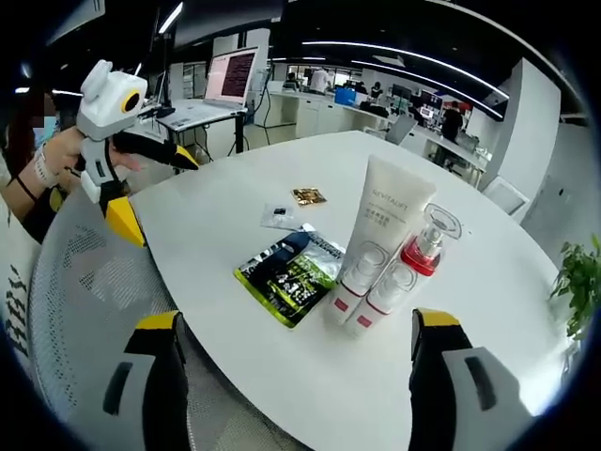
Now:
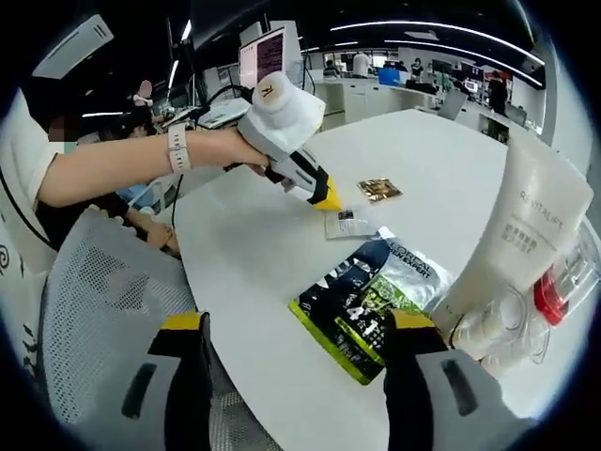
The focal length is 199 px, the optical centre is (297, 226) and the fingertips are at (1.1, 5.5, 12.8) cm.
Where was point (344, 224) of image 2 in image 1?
[276, 218]
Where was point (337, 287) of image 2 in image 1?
[269, 261]
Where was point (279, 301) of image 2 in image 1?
[225, 269]
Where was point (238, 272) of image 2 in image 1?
[193, 249]
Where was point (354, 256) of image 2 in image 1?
[282, 242]
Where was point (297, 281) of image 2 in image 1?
[238, 255]
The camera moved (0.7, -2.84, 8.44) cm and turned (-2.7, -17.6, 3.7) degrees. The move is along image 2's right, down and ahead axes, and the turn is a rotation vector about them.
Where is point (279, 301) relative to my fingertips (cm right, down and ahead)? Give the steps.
Same point in image 1: (225, 269)
Lens distortion: small
With the camera's turn undone = (225, 269) rotated by (2.7, 17.6, -3.7) degrees = (292, 259)
Shift in y = 259 - 301 = -42 px
Pixels from centre = 259 - 226 = 33 px
Depth = (focal length * move down - pixels from centre * move ahead) / shift = (199 * (-2.84) - 33 * 8.44) / (-42) = (-565.16 - 278.52) / (-42) = -843.68 / (-42) = 20.1 cm
Right of the camera: about -1.9 cm
Down from the camera: about 8.0 cm
Offset = (right, down, depth) - fingertips = (-1.9, 8.0, 20.1) - (1.1, 5.5, 12.8) = (-3.0, 2.5, 7.3) cm
Is that point where the fingertips would close? no
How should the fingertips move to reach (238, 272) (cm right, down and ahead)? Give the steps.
Same point in image 1: (193, 249)
Lens distortion: small
With the camera's turn undone = (193, 249) rotated by (2.7, 17.6, -3.7) degrees = (263, 242)
Shift in y = 242 - 272 = -30 px
Pixels from centre = 242 - 226 = 16 px
Depth = (focal length * move down - pixels from centre * move ahead) / shift = (199 * (-2.84) - 16 * 8.44) / (-30) = (-565.16 - 135.04) / (-30) = -700.2 / (-30) = 23.3 cm
Right of the camera: about -7.4 cm
Down from the camera: about 5.8 cm
Offset = (right, down, depth) - fingertips = (-7.4, 5.8, 23.3) - (1.1, 5.5, 12.8) = (-8.5, 0.3, 10.5) cm
Is that point where the fingertips would close? no
